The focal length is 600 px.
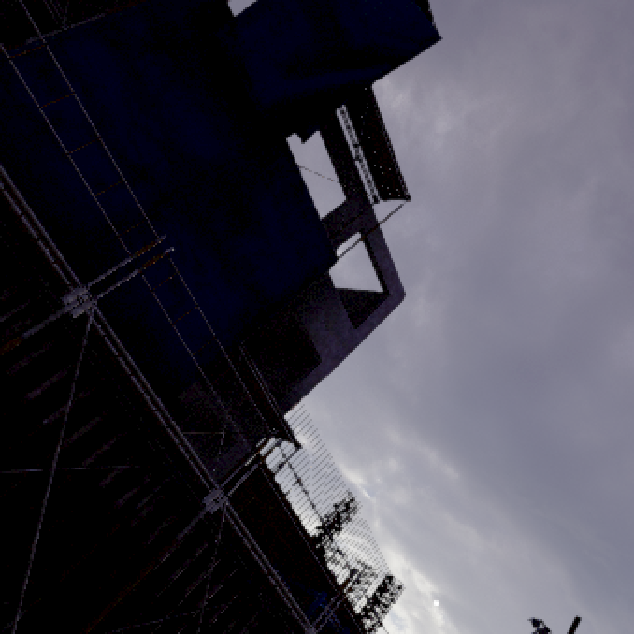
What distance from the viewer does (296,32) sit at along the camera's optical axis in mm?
15797

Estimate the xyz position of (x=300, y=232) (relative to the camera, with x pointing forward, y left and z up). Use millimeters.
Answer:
(16947, 453, 2412)

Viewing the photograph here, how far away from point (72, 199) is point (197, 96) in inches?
155

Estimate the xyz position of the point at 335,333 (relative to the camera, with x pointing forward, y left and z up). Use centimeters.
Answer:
(2064, -67, -54)

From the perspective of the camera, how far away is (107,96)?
1313 centimetres

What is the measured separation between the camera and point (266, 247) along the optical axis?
16224mm

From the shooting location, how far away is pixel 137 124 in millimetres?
13600

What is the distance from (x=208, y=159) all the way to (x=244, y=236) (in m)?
2.11

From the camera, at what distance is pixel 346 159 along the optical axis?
2025cm

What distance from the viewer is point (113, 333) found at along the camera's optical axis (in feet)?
28.4

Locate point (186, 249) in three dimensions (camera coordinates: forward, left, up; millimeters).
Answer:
(14691, 3139, 1659)

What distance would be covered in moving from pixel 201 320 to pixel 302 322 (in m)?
5.14

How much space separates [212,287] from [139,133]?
395 cm

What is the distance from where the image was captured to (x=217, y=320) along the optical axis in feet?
50.8

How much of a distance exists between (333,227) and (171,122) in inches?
290

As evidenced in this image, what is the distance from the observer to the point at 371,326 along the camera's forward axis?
21792 mm

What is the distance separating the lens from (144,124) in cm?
1371
